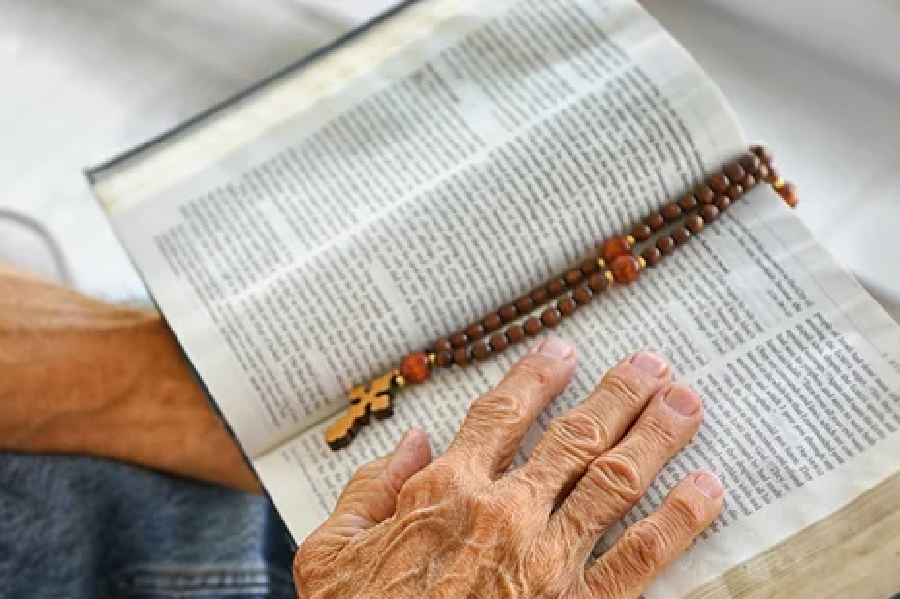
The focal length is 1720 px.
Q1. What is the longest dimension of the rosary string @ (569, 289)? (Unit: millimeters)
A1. approximately 232 mm

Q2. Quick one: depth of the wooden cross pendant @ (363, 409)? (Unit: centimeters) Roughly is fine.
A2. approximately 77 cm

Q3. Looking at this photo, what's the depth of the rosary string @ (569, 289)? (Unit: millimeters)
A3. approximately 767 mm

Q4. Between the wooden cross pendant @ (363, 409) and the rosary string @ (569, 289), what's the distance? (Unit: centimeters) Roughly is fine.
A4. approximately 11 cm

